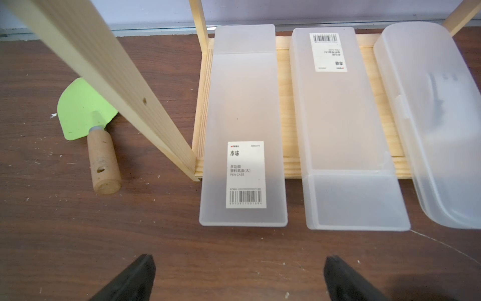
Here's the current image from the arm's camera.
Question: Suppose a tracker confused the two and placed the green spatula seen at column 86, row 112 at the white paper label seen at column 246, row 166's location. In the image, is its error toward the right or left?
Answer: right

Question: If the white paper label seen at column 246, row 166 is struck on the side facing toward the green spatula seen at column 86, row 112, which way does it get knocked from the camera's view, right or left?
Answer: right

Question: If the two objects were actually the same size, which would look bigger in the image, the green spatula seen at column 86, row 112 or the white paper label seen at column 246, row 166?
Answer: the white paper label

